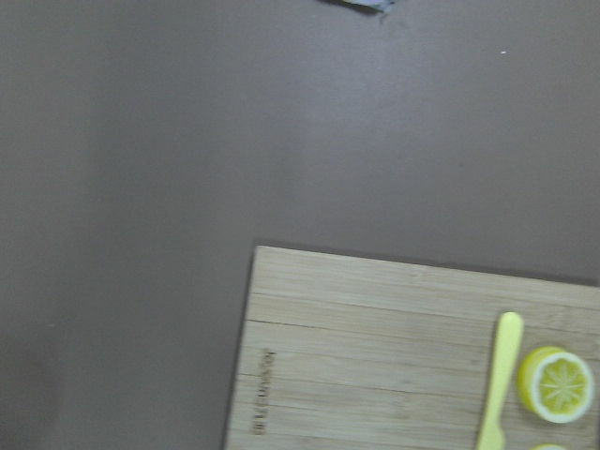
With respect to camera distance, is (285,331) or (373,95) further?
(373,95)

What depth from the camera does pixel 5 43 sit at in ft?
1.271

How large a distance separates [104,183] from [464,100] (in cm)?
34.6

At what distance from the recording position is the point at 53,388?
1.195 feet

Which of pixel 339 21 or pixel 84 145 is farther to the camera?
pixel 339 21

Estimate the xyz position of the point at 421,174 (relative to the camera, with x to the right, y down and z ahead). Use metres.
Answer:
(0.114, -0.046, 0.412)

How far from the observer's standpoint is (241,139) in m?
0.400

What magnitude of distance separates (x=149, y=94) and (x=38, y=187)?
0.415 feet

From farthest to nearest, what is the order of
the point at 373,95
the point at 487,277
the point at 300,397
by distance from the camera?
the point at 373,95, the point at 487,277, the point at 300,397

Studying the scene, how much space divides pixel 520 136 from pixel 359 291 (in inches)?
8.78

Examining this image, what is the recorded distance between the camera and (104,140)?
388 mm

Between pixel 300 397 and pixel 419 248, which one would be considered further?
pixel 419 248

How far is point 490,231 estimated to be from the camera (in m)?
0.412

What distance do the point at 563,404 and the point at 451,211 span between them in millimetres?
190

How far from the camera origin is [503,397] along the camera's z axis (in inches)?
14.84

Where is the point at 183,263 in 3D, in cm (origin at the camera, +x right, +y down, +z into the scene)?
(-10.4, 3.6, 38.4)

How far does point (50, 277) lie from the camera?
373mm

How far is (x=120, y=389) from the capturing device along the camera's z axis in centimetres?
36.9

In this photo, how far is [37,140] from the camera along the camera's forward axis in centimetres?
38.2

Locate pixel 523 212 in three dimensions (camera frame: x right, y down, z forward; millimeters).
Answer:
(214, -11, 416)

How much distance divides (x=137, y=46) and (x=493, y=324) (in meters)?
0.410

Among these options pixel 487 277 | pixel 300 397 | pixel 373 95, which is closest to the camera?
pixel 300 397

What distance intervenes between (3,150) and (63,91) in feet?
0.240
